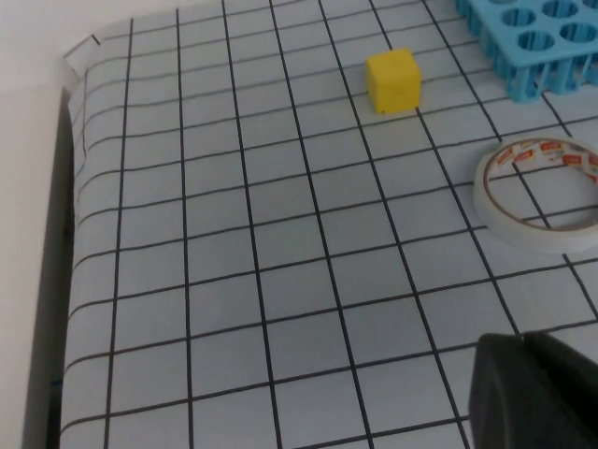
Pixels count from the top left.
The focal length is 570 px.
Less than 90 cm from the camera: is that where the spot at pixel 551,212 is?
Yes.
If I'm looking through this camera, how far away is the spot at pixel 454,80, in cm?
~49.4 cm.
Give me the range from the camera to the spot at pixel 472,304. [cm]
~35.5 cm.
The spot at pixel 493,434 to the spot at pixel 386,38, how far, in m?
~0.500 m.
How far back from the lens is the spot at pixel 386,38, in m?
~0.548 m.
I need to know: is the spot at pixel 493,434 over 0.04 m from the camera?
Yes.
